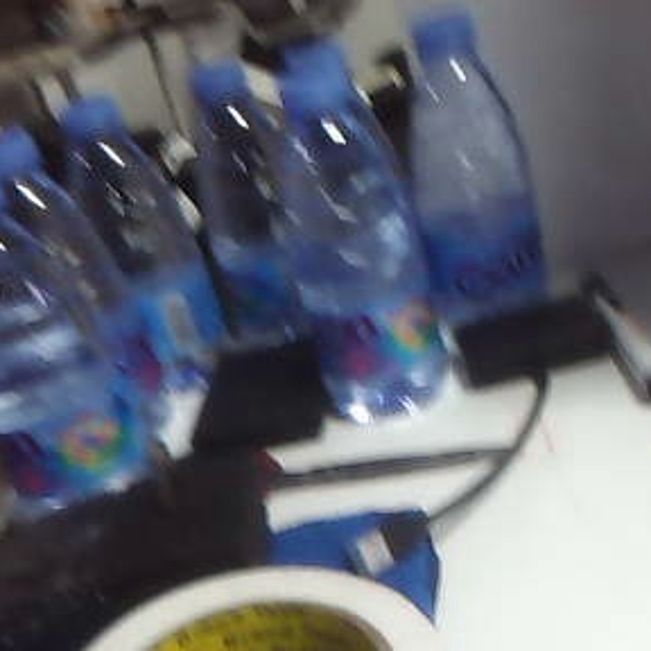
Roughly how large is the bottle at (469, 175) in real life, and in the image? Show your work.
Physical size ≈ 15.9 cm
Opposite edges: (438, 12), (496, 314)
Size in pixels = sqrt((496 - 438)^2 + (314 - 12)^2) = 308 px
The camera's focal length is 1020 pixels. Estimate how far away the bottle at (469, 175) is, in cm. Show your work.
Distance = focal length * physical size / size in pixels = 1020 * 15.9 / 308 = 52.7 cm
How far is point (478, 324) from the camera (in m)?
0.57
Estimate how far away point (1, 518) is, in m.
0.50
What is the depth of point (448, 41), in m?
0.52
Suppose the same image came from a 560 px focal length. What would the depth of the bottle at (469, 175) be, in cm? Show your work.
Distance = focal length * physical size / size in pixels = 560 * 15.9 / 308 = 28.9 cm
